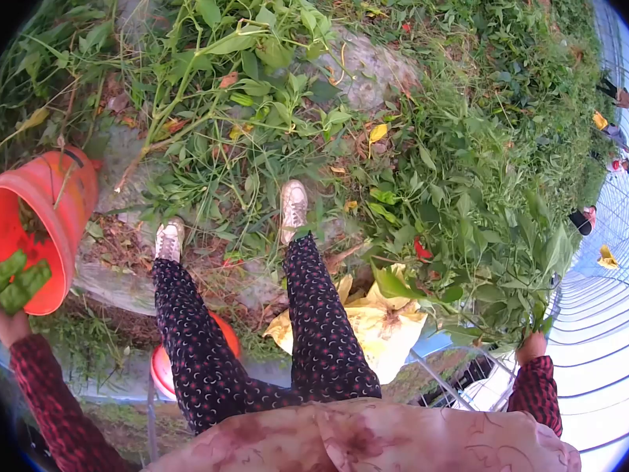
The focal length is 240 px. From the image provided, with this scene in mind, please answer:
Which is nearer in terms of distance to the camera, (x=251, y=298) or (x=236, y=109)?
(x=236, y=109)

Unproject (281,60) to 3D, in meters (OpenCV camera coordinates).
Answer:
(-0.075, -0.377, 0.420)

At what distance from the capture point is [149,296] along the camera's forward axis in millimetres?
728

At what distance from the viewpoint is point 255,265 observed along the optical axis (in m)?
0.865

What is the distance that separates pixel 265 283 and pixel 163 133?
25.71 inches

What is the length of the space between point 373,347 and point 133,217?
110.4 centimetres

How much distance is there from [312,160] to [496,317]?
670 mm

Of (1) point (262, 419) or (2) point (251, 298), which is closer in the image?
(1) point (262, 419)

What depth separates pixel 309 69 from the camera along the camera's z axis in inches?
21.65

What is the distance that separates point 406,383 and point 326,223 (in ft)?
15.862

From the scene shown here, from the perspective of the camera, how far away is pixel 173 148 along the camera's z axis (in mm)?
512

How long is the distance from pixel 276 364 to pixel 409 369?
402.3cm

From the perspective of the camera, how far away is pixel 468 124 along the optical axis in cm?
59.2

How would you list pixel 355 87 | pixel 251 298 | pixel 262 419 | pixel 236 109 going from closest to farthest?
pixel 262 419, pixel 236 109, pixel 355 87, pixel 251 298

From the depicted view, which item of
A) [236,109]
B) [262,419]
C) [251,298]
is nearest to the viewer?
[262,419]

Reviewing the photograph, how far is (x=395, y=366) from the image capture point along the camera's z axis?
119.9 cm

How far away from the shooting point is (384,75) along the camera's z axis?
0.638 metres

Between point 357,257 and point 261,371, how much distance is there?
0.791 m

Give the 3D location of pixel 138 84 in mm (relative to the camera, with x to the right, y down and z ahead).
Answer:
(-445, -379, 395)

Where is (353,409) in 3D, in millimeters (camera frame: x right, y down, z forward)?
(39, 182, 205)

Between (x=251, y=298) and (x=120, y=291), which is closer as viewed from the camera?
(x=120, y=291)

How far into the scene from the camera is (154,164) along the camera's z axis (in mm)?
537

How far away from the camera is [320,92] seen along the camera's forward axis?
60.5cm
